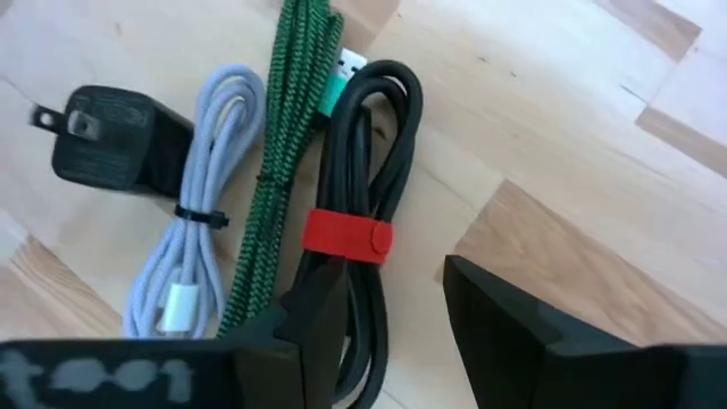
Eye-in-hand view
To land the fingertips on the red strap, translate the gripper 1.6 centimeters to the left, 0.7 centimeters up and 1.1 centimeters forward.
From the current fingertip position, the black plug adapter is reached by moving 9.1 centimeters to the left, 3.5 centimeters up and 1.7 centimeters forward.
